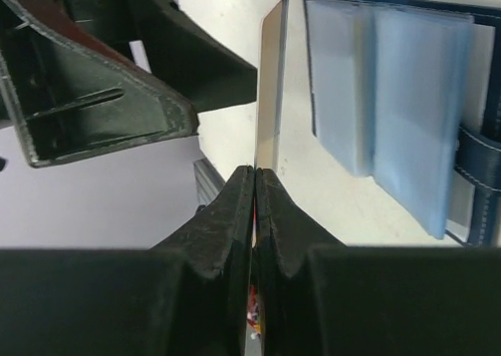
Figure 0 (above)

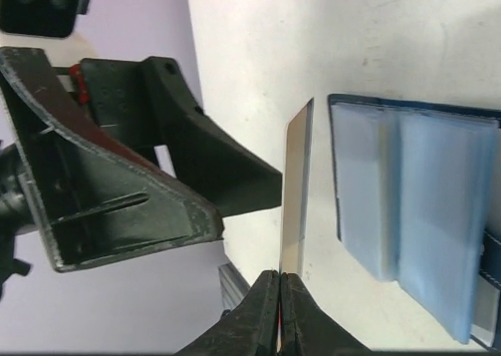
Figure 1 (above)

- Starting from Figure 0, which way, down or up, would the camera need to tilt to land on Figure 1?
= up
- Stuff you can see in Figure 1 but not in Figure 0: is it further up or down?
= up
